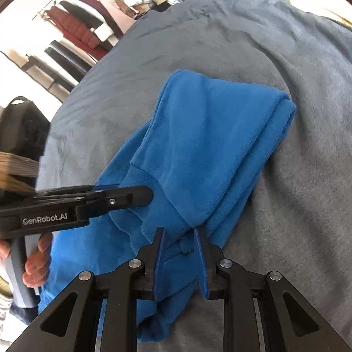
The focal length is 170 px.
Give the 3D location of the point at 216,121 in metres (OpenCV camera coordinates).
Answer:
(0.032, -0.044, 0.127)

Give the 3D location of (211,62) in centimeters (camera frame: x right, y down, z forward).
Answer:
(5.1, -17.0, 20.5)

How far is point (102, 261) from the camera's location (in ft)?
0.496

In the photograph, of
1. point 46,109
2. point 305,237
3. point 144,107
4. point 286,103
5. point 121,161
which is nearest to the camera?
point 305,237

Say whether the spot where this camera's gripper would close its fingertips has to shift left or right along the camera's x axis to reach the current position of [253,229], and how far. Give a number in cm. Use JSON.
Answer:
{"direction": "right", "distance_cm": 4.6}

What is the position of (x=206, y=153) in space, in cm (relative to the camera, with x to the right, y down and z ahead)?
(2.3, -1.6, 12.3)

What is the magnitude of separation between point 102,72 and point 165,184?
26.70 inches

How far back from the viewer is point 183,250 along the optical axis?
118mm

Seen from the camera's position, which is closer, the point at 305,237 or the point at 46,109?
the point at 305,237

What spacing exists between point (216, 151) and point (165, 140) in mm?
48

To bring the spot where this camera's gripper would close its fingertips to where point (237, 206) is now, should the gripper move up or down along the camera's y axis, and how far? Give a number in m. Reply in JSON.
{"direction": "up", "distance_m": 0.022}

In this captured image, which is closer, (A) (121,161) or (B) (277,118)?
(B) (277,118)

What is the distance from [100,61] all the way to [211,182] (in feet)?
3.594

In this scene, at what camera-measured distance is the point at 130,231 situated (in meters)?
0.141

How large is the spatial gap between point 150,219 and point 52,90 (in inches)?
66.38

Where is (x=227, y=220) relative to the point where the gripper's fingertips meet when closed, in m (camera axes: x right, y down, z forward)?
(0.031, -0.012, -0.016)

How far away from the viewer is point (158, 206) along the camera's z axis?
130 mm

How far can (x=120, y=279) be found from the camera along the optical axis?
61 mm

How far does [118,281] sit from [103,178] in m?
0.146

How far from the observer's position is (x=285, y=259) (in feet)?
0.255

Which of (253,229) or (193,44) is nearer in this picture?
(253,229)

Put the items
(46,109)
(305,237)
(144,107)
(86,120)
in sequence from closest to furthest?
1. (305,237)
2. (144,107)
3. (86,120)
4. (46,109)

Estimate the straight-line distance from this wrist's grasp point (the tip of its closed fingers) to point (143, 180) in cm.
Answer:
5.5

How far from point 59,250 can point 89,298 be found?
221mm

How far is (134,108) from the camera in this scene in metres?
0.259

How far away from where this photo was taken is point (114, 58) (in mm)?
589

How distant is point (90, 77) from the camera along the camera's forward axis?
69.8cm
